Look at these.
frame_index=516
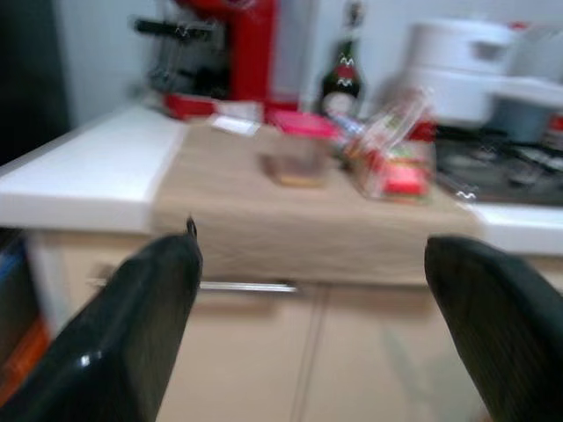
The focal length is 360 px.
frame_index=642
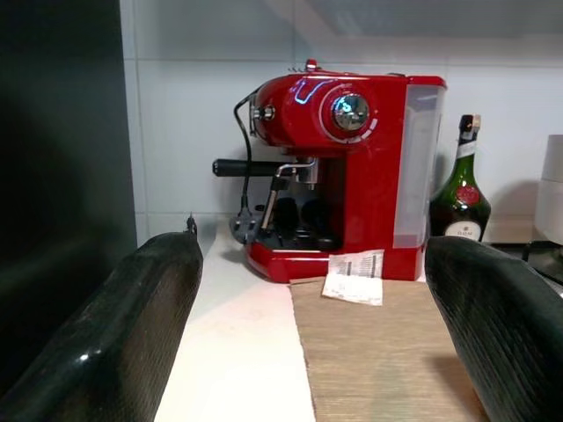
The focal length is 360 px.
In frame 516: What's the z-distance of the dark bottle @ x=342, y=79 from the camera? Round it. Maybe 74 cm.
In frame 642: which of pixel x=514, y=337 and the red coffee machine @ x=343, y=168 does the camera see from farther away The red coffee machine @ x=343, y=168 lies farther out.
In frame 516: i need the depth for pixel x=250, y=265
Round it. About 35 cm.
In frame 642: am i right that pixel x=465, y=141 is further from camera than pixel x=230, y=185 No
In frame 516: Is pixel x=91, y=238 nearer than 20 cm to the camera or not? No
